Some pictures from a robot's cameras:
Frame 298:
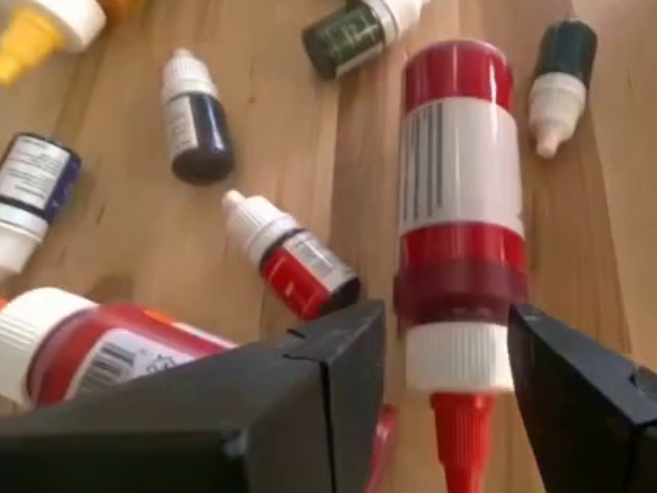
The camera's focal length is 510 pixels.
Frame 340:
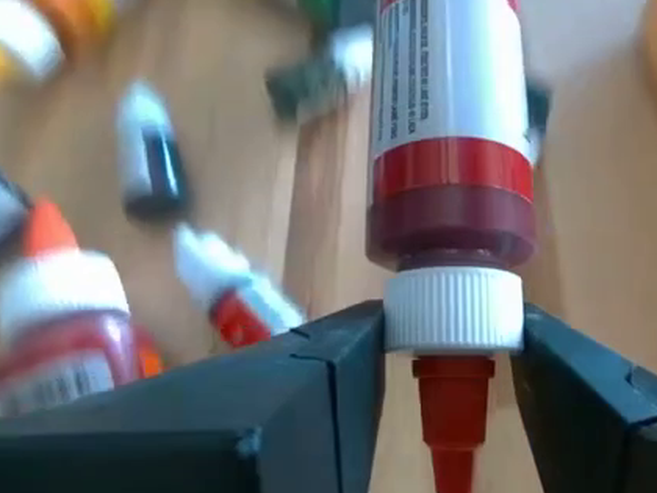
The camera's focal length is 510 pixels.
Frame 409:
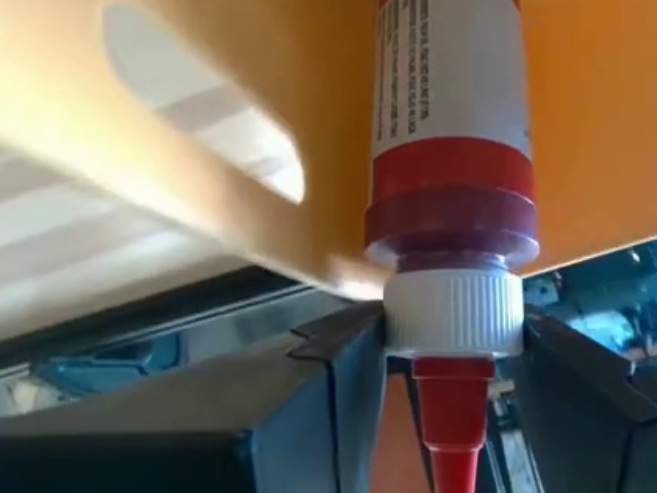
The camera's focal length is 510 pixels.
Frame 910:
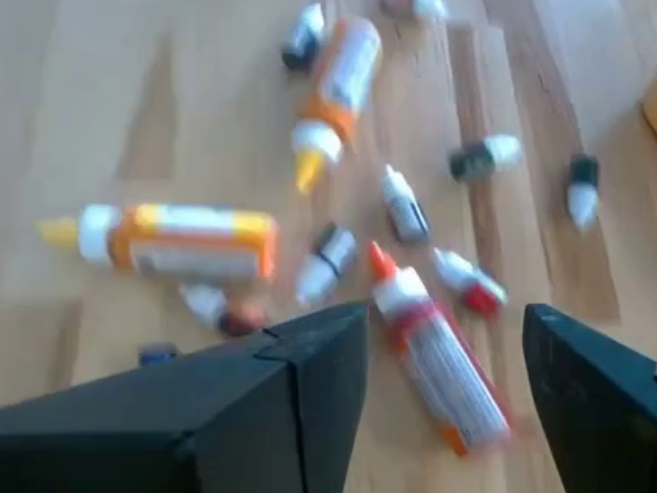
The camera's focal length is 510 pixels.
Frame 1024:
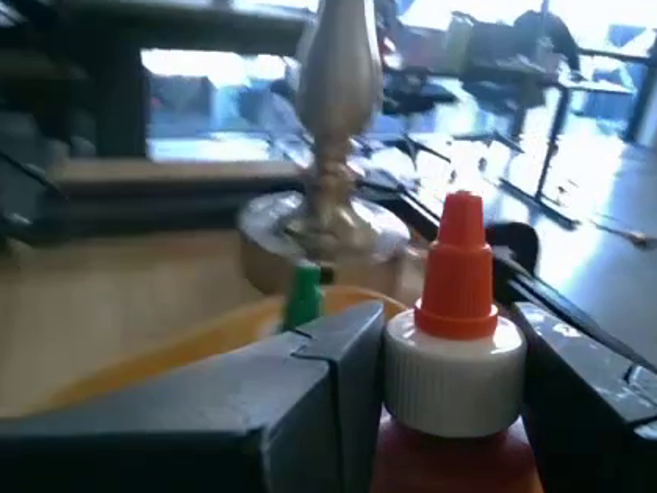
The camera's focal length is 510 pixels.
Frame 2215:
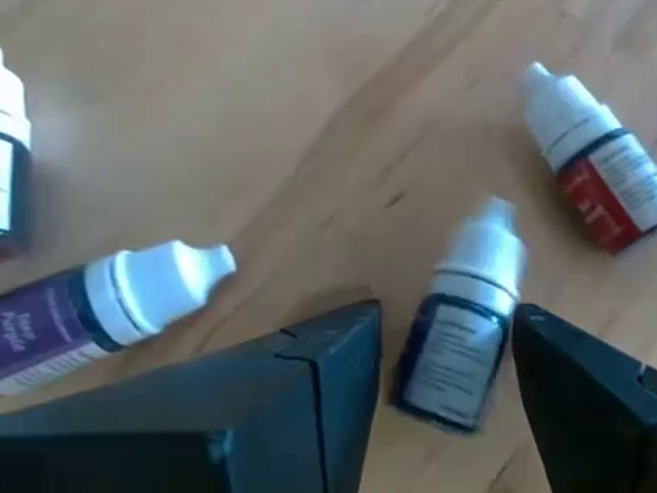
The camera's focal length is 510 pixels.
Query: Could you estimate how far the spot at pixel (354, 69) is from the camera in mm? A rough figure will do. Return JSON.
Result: {"value_mm": 128}
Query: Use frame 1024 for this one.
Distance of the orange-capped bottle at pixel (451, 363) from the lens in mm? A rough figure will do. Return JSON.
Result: {"value_mm": 83}
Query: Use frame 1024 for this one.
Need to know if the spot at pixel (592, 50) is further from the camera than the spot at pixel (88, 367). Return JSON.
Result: {"value": true}
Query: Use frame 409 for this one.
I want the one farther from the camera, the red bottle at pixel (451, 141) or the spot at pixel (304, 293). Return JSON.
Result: {"value": "spot at pixel (304, 293)"}
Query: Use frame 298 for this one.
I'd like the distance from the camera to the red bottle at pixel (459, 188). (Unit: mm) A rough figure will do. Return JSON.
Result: {"value_mm": 122}
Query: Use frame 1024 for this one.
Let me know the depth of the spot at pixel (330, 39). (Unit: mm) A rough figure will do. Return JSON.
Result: {"value_mm": 318}
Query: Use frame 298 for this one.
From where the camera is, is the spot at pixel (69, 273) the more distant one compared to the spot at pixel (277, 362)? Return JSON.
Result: {"value": true}
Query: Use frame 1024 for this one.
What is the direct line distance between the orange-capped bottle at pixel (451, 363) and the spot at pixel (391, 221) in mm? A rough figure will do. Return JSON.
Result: {"value_mm": 329}
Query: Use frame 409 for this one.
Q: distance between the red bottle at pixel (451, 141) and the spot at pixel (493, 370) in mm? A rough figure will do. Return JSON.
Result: {"value_mm": 43}
